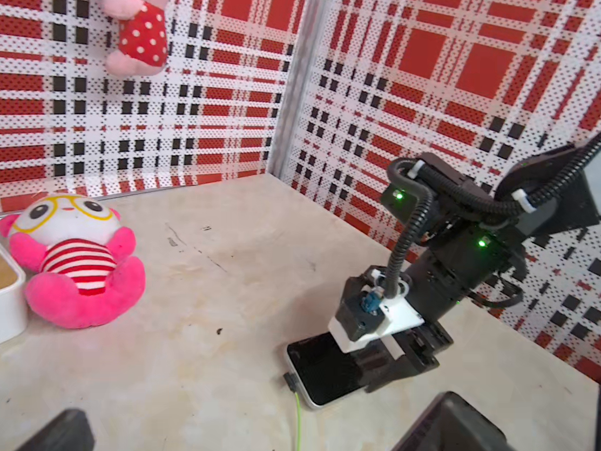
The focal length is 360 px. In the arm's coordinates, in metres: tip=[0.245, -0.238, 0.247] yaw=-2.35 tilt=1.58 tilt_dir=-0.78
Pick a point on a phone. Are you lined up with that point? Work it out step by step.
Phone: at (325, 369)
Where the gripper would land if it went straight down: below the picture
Offset right in the picture ≈ 0.123 m
Offset up in the picture ≈ 0.235 m
Picture right, in the arm's axes = (cos(yaw), sin(yaw)) = (cos(-2.35), sin(-2.35)) = (-0.703, -0.711)
Picture up, in the arm's axes = (-sin(yaw), cos(yaw)) = (0.711, -0.703)
Move = offset right * picture right + offset up * picture up = 0.123 * (-0.703, -0.711) + 0.235 * (0.711, -0.703) = (0.081, -0.253) m
New position = tip + move = (0.245, -0.238) + (0.081, -0.253) = (0.326, -0.491) m
Distance to move = sqrt(0.081^2 + (-0.253)^2) = 0.266 m
Lined up (within 0.02 m)? 0.266 >= 0.02, so no
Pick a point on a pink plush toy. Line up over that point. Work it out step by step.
Pink plush toy: at (69, 239)
Where the gripper would land if it went straight down: below the picture
Offset right in the picture ≈ -0.182 m
Offset up in the picture ≈ 0.291 m
Picture right, in the arm's axes = (cos(yaw), sin(yaw)) = (cos(-2.35), sin(-2.35)) = (-0.703, -0.711)
Picture up, in the arm's axes = (-sin(yaw), cos(yaw)) = (0.711, -0.703)
Move = offset right * picture right + offset up * picture up = -0.182 * (-0.703, -0.711) + 0.291 * (0.711, -0.703) = (0.335, -0.075) m
New position = tip + move = (0.245, -0.238) + (0.335, -0.075) = (0.580, -0.313) m
Distance to move = sqrt(0.335^2 + (-0.075)^2) = 0.343 m
Lined up before moving (within 0.02 m)? 0.343 >= 0.02, so no
